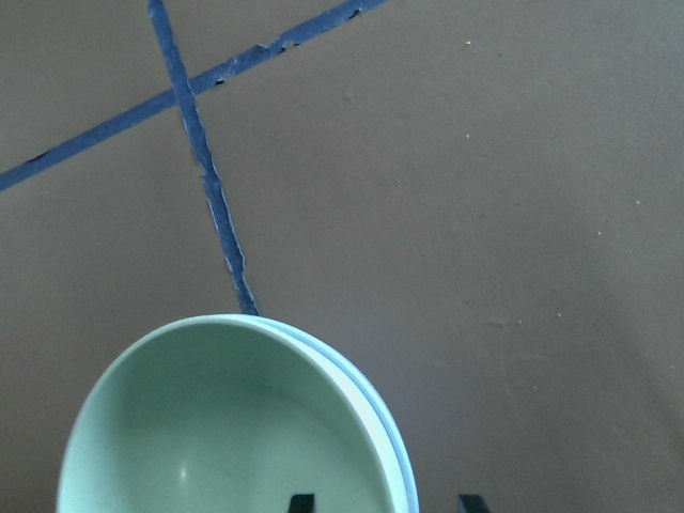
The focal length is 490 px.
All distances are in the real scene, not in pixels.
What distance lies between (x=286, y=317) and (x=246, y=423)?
5.1 cm

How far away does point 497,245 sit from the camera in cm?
21.8

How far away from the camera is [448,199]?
225 mm

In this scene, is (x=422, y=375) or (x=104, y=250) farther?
(x=104, y=250)

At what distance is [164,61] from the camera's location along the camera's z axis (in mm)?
267

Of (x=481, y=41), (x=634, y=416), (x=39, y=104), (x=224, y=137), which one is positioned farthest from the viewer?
(x=39, y=104)

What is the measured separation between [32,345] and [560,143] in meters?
0.290

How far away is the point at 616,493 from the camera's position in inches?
7.86

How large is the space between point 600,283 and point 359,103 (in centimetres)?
13.5

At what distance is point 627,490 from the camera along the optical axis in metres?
0.199

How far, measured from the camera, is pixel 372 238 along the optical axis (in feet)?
0.761

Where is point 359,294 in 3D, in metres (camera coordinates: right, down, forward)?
(0.008, 0.019, 0.231)

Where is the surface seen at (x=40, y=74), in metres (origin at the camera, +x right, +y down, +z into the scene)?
(-0.176, -0.105, 0.286)

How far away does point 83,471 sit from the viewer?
0.641 ft

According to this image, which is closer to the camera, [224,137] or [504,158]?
[504,158]

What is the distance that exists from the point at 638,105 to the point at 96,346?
0.285 meters

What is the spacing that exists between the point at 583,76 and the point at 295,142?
133 millimetres

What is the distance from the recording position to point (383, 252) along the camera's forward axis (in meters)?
0.230

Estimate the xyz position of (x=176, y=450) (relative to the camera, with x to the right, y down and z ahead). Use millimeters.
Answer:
(-74, 87, 219)

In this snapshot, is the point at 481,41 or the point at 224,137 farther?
the point at 224,137

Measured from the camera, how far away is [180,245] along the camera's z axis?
25.6cm

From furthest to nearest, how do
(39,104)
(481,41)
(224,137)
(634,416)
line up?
(39,104) > (224,137) > (481,41) > (634,416)
